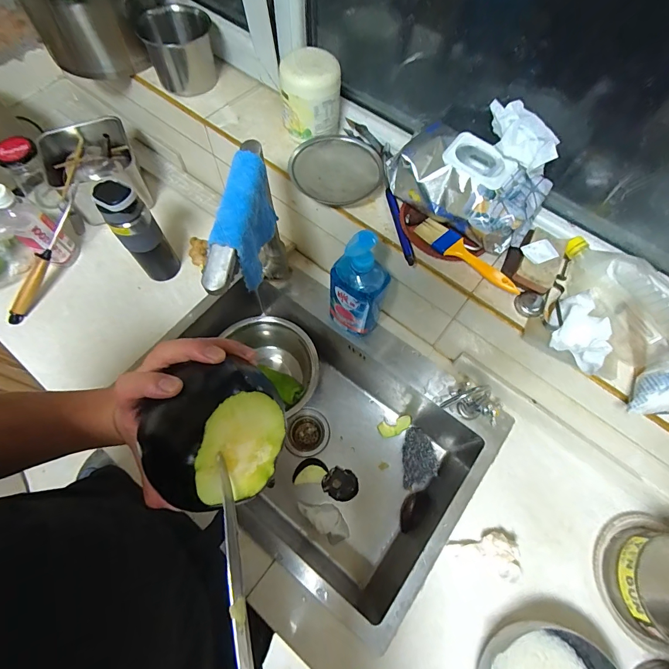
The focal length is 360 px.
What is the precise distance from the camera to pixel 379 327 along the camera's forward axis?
0.777 metres

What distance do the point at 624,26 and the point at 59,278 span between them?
1.653 m

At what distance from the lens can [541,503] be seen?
2.127 feet

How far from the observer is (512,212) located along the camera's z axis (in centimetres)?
52.0

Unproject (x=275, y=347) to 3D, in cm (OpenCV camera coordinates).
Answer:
(-15.2, 3.4, 93.8)

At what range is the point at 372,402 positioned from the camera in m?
0.909

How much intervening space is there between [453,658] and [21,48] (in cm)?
168.2

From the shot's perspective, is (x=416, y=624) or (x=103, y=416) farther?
(x=416, y=624)

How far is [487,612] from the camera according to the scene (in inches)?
22.71

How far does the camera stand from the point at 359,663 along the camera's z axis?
54.3 centimetres

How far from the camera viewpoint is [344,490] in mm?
816

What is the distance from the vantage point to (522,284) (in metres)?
0.547

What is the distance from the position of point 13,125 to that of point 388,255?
0.937 meters

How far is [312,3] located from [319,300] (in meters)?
0.530

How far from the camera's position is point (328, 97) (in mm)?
625

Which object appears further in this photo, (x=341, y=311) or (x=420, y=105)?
(x=420, y=105)

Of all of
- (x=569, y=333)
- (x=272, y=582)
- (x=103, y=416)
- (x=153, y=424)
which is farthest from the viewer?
(x=272, y=582)

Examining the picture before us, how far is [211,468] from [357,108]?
72.6 centimetres

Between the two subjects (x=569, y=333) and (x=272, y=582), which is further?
(x=272, y=582)

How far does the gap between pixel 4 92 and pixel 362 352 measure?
121.7 cm

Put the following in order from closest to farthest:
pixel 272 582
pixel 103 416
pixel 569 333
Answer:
1. pixel 103 416
2. pixel 569 333
3. pixel 272 582

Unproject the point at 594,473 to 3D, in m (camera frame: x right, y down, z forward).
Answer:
(0.473, 0.252, 0.660)

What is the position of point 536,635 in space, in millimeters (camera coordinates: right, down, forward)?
(313, 466, 560)
